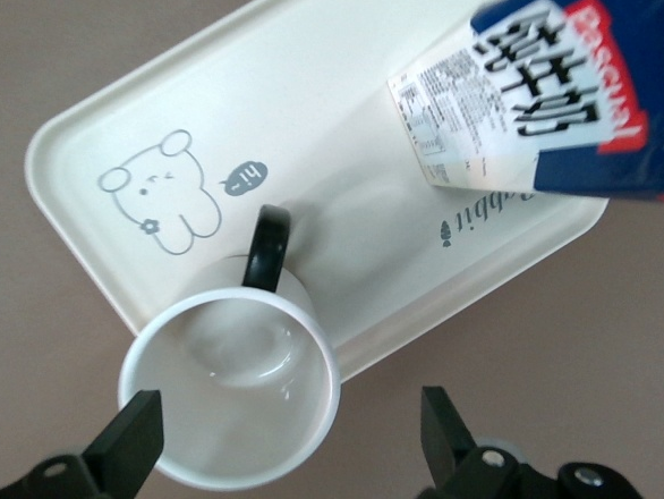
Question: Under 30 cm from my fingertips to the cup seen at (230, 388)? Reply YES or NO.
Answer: YES.

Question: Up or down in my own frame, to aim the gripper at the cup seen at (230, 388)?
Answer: Down.

